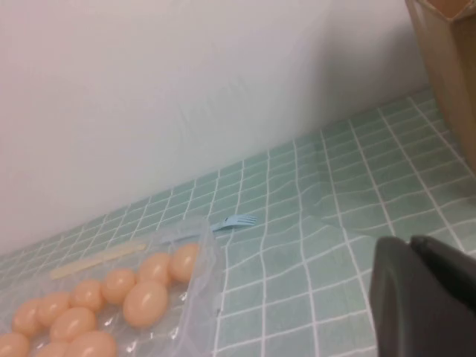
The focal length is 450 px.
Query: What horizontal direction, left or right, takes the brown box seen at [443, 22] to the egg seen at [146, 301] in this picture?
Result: left
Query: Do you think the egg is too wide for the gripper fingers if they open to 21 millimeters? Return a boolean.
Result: true
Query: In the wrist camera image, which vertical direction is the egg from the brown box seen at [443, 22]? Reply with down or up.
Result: down
